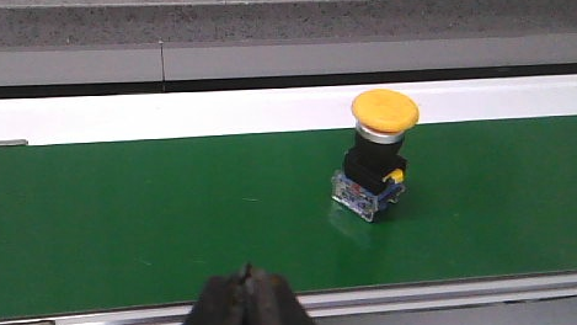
(1) Would the yellow button at <385, 111> survive a crop that discards the left half of the image?
Solution: Yes
(2) If the robot kept only the left half of the image, would the yellow button at <385, 111> still be visible?
Solution: No
